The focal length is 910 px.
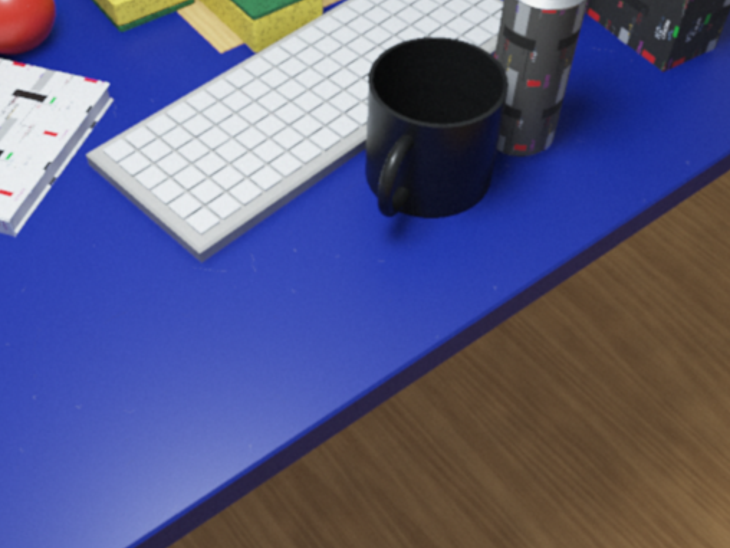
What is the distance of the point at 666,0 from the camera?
0.71m

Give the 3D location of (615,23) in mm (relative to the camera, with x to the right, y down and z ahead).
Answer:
(206, -206, 762)

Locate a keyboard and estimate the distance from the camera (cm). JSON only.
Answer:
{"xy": [283, 111], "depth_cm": 67.8}

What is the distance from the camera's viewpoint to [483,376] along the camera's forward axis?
4.486 feet

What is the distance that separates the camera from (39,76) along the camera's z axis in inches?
27.51

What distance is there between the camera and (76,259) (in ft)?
1.99

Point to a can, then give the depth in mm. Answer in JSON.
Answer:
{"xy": [538, 49], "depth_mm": 597}

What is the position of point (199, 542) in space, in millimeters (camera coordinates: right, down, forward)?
(-220, 355, 1193)

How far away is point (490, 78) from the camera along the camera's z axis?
62.4 centimetres

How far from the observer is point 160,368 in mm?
554

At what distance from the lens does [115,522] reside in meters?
0.49

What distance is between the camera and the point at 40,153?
64.6 centimetres
